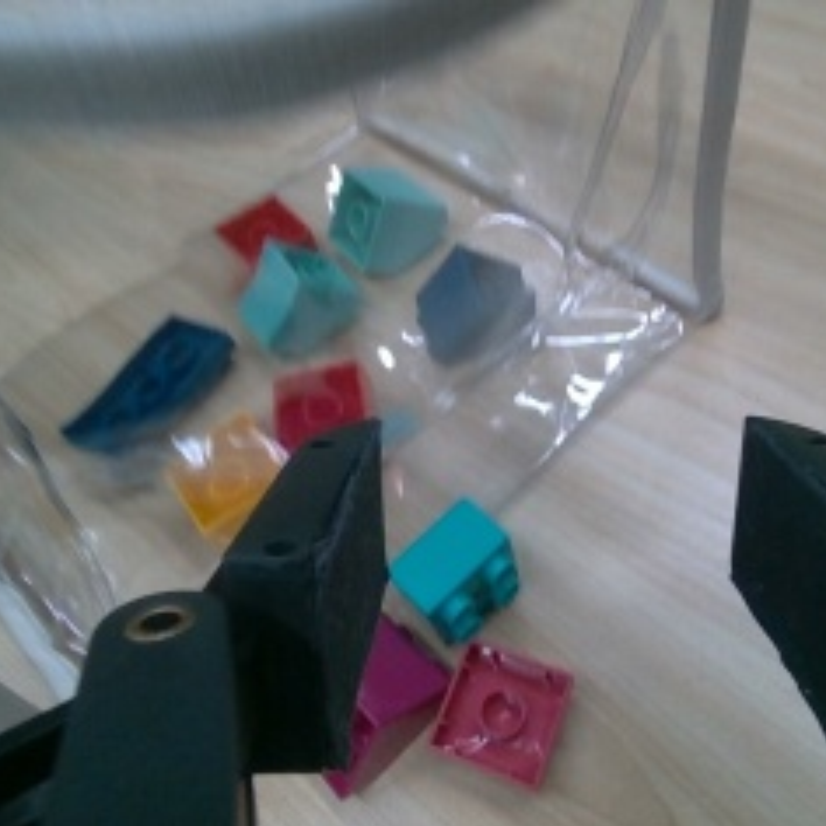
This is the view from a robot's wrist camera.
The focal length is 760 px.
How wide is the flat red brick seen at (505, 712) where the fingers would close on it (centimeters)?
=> I'd put it at 3.3 centimeters.
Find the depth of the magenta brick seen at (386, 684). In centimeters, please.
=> It's roughly 20.6 centimeters from the lens.
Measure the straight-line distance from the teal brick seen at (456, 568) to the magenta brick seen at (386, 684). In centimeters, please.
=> 3.6 centimeters
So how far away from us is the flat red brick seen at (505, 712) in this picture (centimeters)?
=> About 21.0 centimeters.
